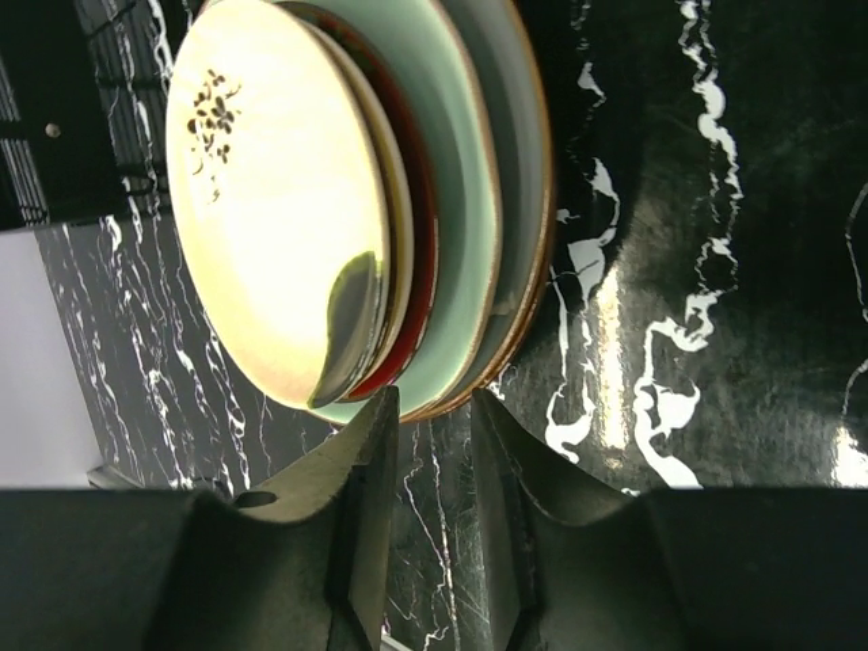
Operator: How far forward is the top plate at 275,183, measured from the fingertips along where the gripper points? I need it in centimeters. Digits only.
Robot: 10.0
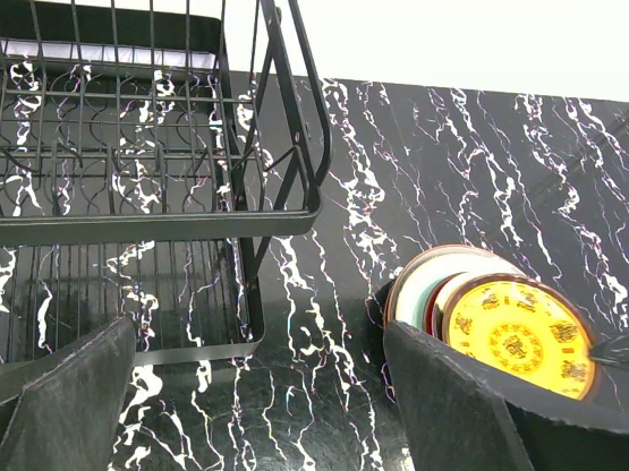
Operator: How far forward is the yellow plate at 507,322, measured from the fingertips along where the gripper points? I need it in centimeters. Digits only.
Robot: 17.0
